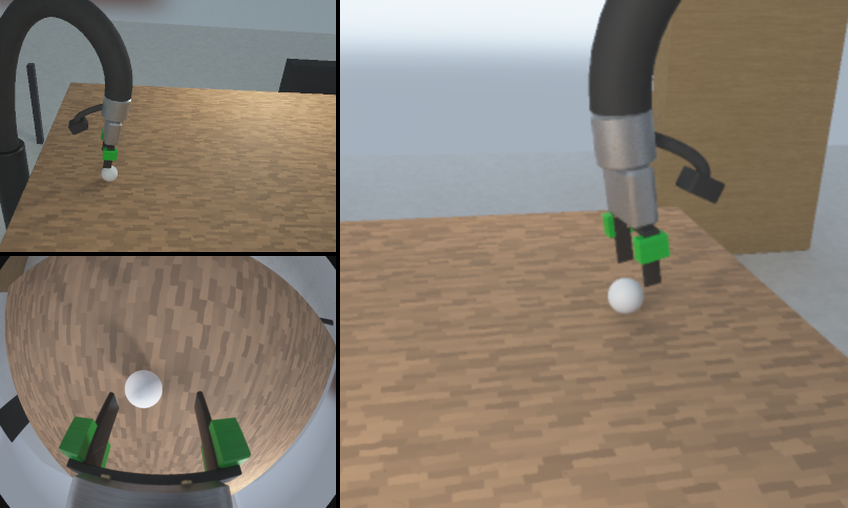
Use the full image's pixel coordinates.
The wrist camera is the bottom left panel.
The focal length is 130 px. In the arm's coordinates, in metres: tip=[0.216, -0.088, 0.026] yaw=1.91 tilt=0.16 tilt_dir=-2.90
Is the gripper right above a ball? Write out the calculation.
Ball: at (143, 389)
Going straight down, the gripper lands at: (156, 388)
Error right in the image ≈ -0.012 m
Error up in the image ≈ 0.003 m
Image right, in the arm's axes = (cos(yaw), sin(yaw)) = (cos(1.91), sin(1.91)) = (-0.333, 0.943)
Image up, in the arm's axes = (-sin(yaw), cos(yaw)) = (-0.943, -0.333)
Move = error right × image right + error up × image up = -0.012 × (-0.333, 0.943) + 0.003 × (-0.943, -0.333) = (0.001, -0.012) m
Goal = tip + move = (0.216, -0.088) + (0.001, -0.012) = (0.217, -0.100) m
Distance to move = √(0.001² + (-0.012)²) = 0.012 m
Lined up (within 0.02 m)? 0.012 < 0.02, so yes
